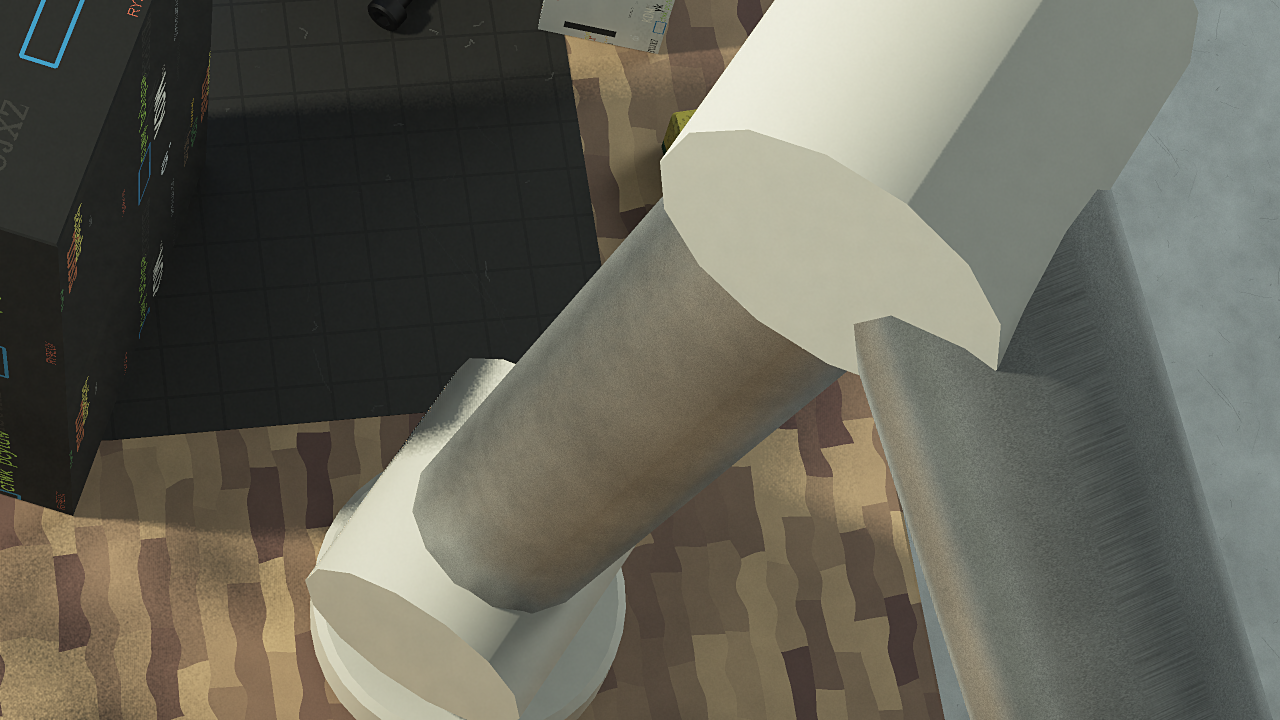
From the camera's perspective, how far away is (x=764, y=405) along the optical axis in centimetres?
101.5

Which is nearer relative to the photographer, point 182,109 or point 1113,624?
point 1113,624

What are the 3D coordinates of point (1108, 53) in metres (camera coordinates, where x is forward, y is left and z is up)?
(0.849, -0.127, 0.083)

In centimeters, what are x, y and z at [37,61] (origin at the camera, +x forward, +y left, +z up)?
(119.5, 22.9, 11.4)

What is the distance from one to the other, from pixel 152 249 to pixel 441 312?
15.1cm

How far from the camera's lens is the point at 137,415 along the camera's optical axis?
145.9 centimetres

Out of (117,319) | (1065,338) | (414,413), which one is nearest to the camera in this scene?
(1065,338)

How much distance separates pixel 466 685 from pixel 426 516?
0.282 ft

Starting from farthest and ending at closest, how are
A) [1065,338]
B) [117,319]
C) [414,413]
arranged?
[414,413], [117,319], [1065,338]

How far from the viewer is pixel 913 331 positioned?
86.0cm

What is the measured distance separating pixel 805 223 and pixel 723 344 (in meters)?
0.133

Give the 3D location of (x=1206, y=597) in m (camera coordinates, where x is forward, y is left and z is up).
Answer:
(0.880, -0.159, -0.067)

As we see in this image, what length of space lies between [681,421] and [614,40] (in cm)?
55.7

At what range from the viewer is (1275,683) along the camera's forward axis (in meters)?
2.220

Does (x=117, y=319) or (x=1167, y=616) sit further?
(x=117, y=319)

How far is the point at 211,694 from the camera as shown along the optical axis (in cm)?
141.3

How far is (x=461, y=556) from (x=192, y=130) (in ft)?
0.937

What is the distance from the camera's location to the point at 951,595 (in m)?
0.886

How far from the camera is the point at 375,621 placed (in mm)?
1324

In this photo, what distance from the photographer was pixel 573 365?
3.541ft

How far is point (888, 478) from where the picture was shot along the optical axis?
59.15 inches

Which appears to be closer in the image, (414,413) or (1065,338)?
(1065,338)

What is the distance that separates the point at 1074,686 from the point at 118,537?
2.197ft
